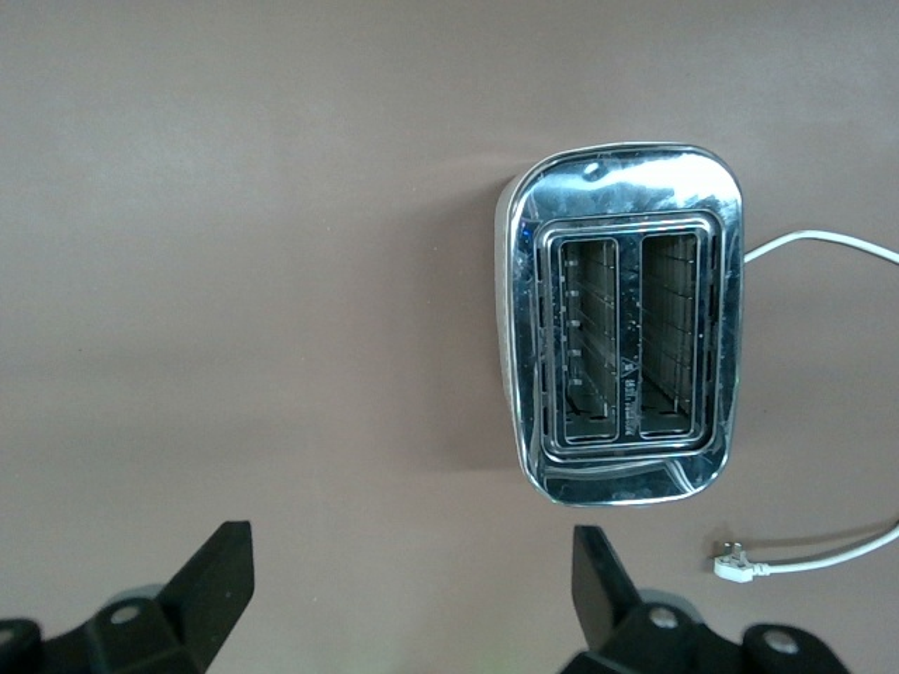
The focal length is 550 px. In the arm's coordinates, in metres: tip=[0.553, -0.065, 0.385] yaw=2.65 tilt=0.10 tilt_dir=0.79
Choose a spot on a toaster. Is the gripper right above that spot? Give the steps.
Toaster: at (624, 322)
Spot straight below the gripper: (449, 316)
Offset right in the image ≈ 0.120 m
Offset up in the image ≈ 0.027 m
Image right, in the arm's axes = (cos(yaw), sin(yaw)) = (cos(2.65), sin(2.65)) = (-0.882, 0.472)
Image up, in the arm's axes = (-sin(yaw), cos(yaw)) = (-0.472, -0.882)
Move = offset right × image right + offset up × image up = 0.120 × (-0.882, 0.472) + 0.027 × (-0.472, -0.882) = (-0.119, 0.033) m
Goal = tip + move = (0.553, -0.065) + (-0.119, 0.033) = (0.434, -0.032) m
Distance to move = √((-0.119)² + 0.033²) = 0.123 m
Lined up (within 0.02 m)? 0.123 ≥ 0.02, so no
